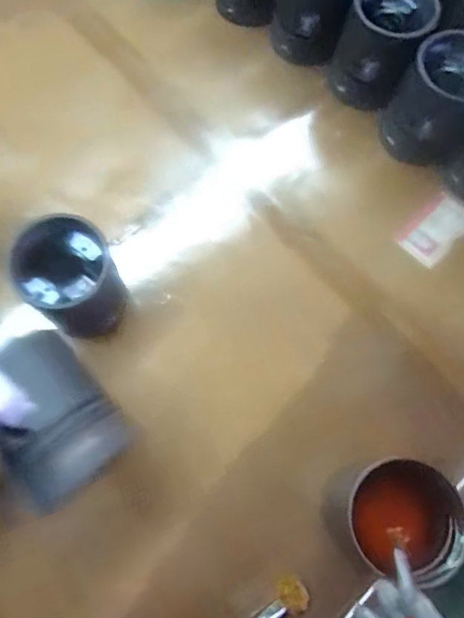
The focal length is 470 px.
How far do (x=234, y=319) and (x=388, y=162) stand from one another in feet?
0.91

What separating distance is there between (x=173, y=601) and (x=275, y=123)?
0.55 m

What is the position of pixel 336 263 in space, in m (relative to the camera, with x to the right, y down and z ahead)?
(0.131, -0.057, 0.607)

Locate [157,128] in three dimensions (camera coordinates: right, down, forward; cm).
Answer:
(-9.7, -23.3, 60.8)

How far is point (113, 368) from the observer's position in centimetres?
49.1

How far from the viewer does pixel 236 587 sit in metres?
0.44

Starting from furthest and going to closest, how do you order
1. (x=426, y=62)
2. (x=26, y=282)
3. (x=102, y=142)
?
(x=102, y=142) → (x=426, y=62) → (x=26, y=282)

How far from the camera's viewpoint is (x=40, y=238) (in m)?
0.42

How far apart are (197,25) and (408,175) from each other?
35.3 cm

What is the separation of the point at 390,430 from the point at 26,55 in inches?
26.00

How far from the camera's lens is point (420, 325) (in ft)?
1.98

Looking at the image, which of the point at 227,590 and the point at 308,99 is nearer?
the point at 227,590

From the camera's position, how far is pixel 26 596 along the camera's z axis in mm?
420

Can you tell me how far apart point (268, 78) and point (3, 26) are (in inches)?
14.14

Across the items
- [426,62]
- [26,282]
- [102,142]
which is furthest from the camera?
[102,142]

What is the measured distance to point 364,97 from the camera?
0.61 m

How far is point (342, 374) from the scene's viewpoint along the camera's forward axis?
577 millimetres

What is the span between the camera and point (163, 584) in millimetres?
440

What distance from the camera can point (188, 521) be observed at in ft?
1.52

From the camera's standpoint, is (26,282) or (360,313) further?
(360,313)

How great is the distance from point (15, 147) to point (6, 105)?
63 millimetres

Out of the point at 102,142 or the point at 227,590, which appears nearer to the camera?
the point at 227,590

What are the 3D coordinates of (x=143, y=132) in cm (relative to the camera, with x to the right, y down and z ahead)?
(-11.4, -22.7, 60.4)
